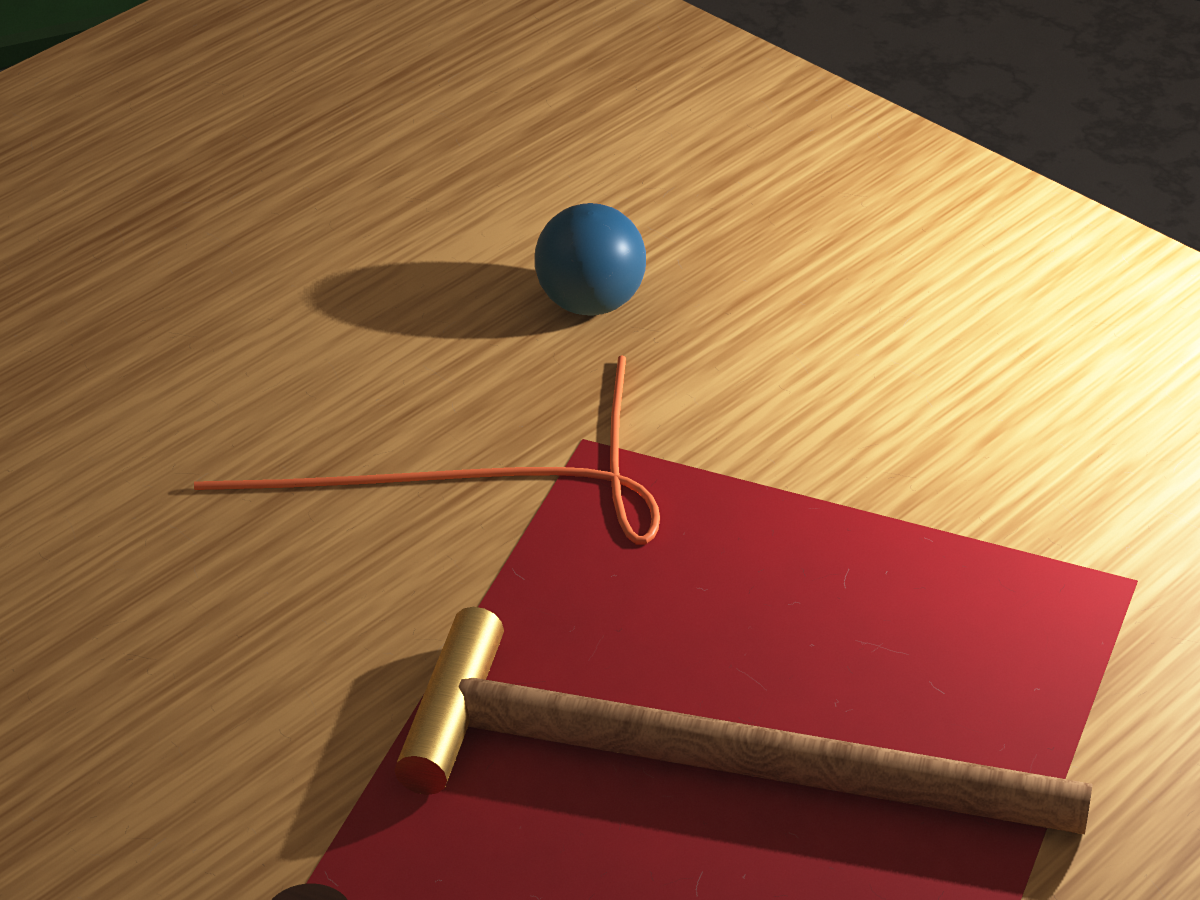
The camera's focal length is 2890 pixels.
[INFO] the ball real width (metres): 0.06
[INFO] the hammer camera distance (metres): 1.43
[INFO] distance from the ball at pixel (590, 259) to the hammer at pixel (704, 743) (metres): 0.37
